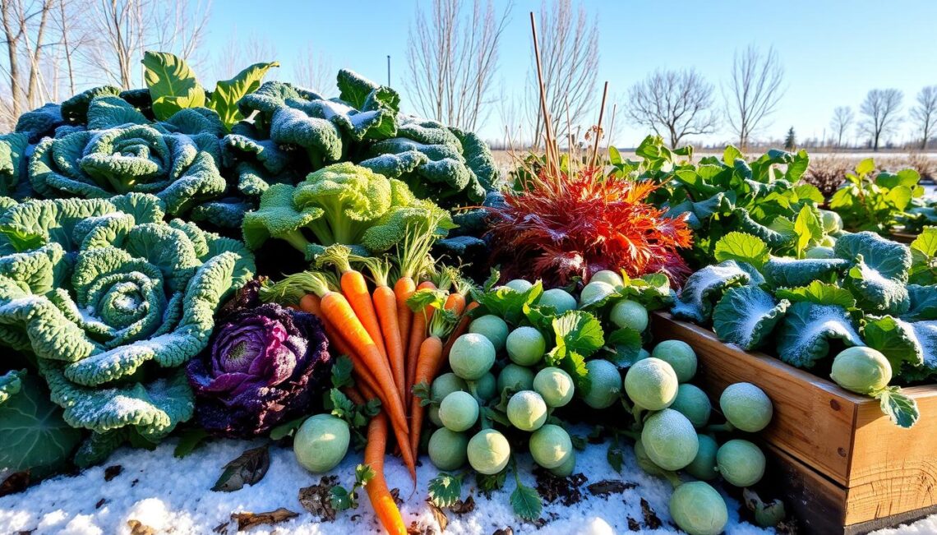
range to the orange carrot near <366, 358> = 54.0 cm
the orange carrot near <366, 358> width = 2.5 cm
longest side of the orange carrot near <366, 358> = 21.3 cm
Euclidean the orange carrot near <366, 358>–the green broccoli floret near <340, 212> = 19.8 cm
